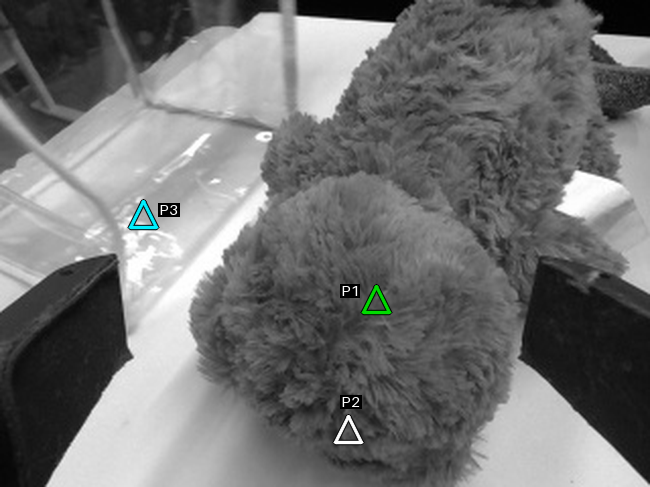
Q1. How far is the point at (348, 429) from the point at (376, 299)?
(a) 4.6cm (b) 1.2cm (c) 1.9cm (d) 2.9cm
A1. a

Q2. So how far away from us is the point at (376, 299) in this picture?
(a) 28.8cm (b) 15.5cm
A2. b

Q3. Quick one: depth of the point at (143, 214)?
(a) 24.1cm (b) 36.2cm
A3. b

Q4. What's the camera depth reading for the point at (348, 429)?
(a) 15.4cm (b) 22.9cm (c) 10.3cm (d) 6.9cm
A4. a

